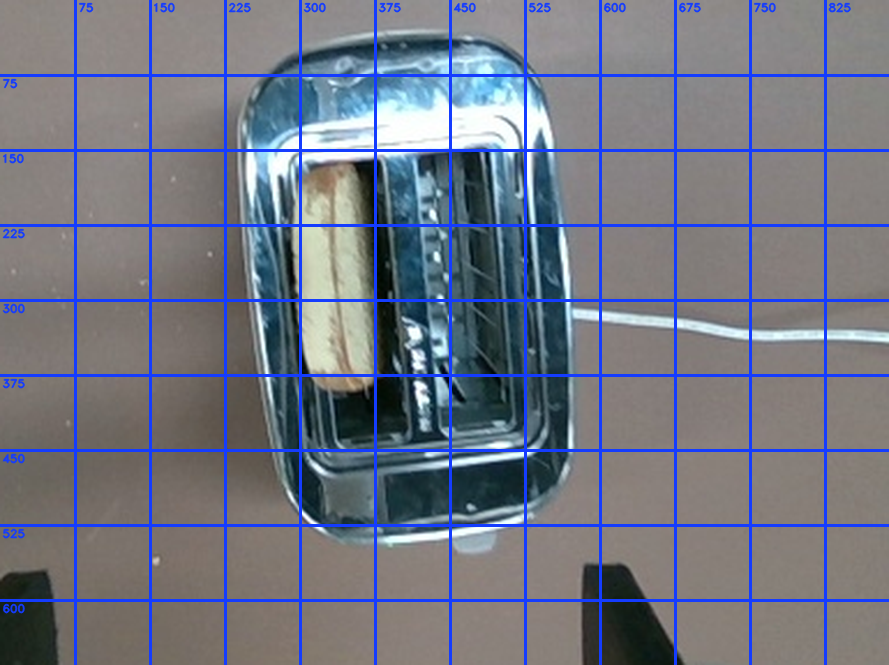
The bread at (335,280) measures 37 millimetres across.
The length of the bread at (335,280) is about 107 millimetres.
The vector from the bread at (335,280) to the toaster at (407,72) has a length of 103 millimetres.
